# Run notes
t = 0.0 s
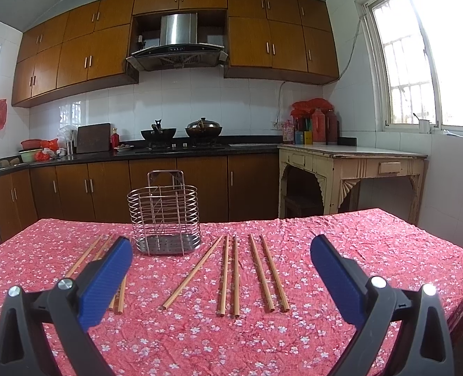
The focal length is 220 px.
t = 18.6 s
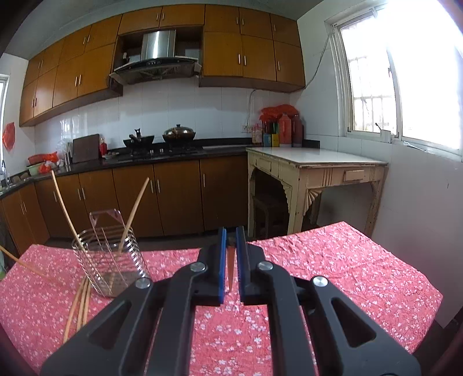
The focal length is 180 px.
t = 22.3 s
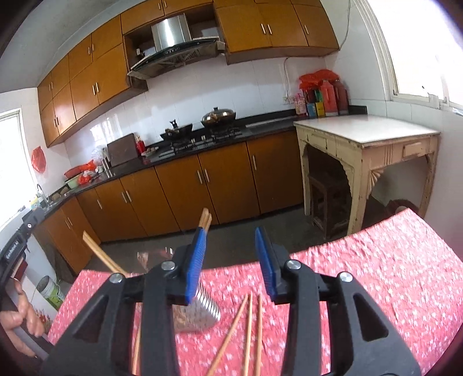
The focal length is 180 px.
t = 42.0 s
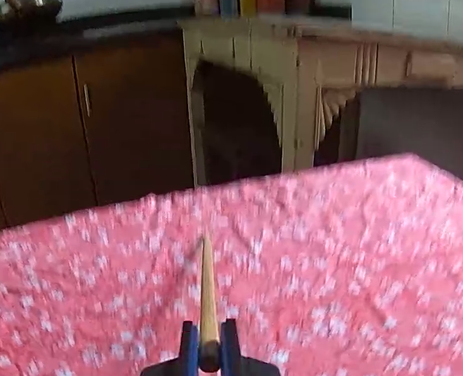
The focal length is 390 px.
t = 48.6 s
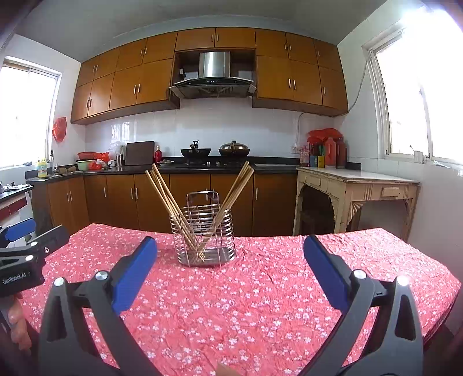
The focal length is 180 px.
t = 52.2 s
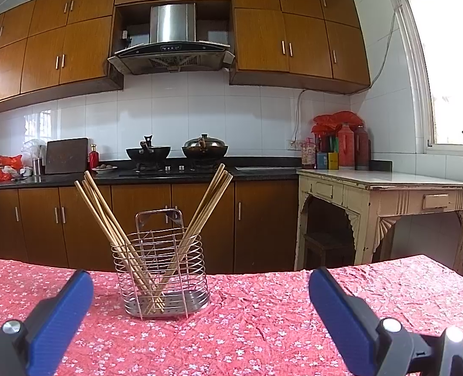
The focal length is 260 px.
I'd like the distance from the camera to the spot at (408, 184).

0.81 m

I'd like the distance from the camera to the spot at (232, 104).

2.07 m

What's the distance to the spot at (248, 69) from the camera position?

1.68 m

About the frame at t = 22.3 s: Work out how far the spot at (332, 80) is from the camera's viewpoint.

1.29 m

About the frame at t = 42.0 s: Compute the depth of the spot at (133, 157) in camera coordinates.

1.47 m

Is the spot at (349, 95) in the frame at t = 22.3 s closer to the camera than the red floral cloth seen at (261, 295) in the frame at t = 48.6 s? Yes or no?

no

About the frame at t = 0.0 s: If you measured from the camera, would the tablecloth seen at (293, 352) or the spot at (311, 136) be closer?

the tablecloth seen at (293, 352)

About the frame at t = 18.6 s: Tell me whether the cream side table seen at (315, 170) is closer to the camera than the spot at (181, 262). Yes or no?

no

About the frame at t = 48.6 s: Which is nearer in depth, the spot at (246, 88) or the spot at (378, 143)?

the spot at (378, 143)

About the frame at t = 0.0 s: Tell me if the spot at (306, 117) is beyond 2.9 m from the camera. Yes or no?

no

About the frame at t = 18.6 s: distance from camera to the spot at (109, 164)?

1.21 m

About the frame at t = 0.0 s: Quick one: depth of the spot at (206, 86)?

1.96 m

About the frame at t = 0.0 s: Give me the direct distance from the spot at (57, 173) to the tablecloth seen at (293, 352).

2.01 m

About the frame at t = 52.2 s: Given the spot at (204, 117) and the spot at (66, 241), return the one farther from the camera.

the spot at (204, 117)

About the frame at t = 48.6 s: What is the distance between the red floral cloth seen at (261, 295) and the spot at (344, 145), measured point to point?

1.99 m

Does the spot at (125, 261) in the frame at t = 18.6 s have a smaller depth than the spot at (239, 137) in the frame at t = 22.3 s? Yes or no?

yes

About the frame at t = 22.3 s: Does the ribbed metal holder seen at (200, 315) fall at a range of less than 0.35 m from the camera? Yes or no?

yes

